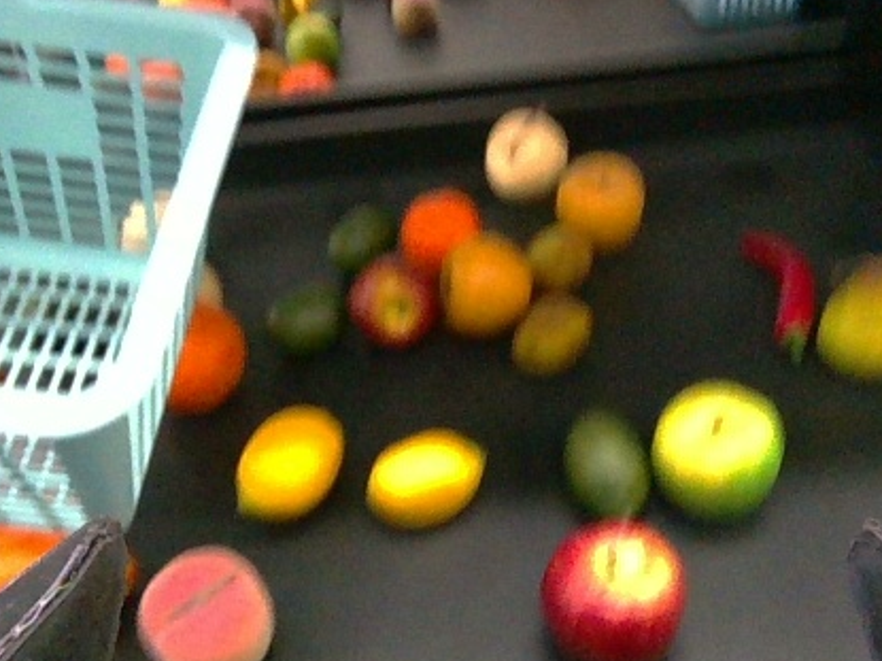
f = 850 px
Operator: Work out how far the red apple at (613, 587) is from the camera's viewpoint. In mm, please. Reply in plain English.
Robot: The red apple at (613, 587) sits 472 millimeters from the camera.
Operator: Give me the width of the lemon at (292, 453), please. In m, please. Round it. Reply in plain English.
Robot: To grasp the lemon at (292, 453), the gripper must open about 0.07 meters.
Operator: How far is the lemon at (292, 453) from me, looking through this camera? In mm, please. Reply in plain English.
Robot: The lemon at (292, 453) is at a depth of 605 millimeters.
